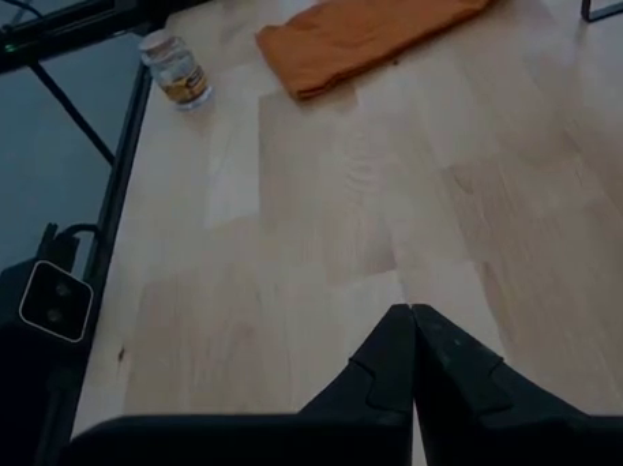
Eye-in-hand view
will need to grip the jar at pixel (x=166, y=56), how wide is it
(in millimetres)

approximately 40 mm

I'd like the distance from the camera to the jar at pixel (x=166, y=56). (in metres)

approximately 0.377 m

